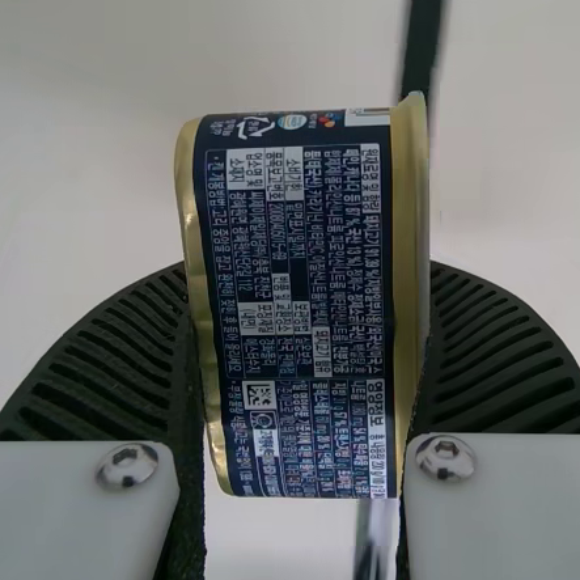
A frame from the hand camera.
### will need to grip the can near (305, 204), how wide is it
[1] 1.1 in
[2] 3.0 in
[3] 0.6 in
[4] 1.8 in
[4]

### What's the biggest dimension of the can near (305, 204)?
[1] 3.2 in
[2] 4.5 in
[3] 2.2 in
[1]

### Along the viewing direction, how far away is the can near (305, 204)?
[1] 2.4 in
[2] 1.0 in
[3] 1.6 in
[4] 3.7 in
[4]

